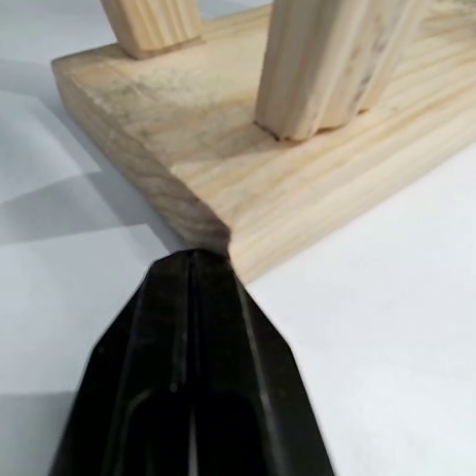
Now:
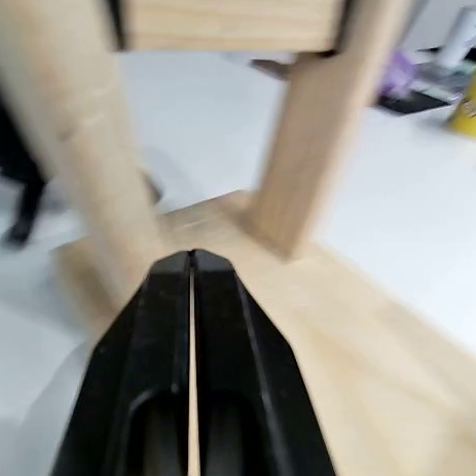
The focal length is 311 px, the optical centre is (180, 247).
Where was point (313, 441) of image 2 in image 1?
on the gripper
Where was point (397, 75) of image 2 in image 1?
out of view
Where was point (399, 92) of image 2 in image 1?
out of view
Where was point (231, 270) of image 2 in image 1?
on the gripper
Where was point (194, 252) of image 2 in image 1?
on the gripper
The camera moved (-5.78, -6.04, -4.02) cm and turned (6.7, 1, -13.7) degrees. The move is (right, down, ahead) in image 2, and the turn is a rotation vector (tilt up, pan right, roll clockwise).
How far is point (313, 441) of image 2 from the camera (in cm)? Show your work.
Match in image 1: it moves with the camera, so can't triangulate
Estimated depth ~ 5.1 cm
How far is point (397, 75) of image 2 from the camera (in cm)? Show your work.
Match in image 1: out of view, so can't triangulate
Estimated depth ~ 53.7 cm
